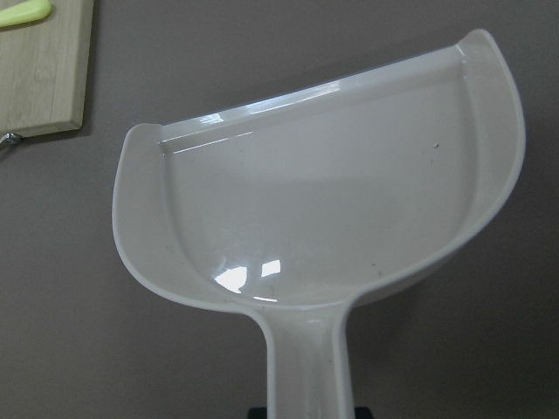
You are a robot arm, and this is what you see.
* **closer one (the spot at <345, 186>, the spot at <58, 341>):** The spot at <345, 186>
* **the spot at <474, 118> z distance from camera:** 25.9 centimeters
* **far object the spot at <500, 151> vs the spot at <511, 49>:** The spot at <511, 49>
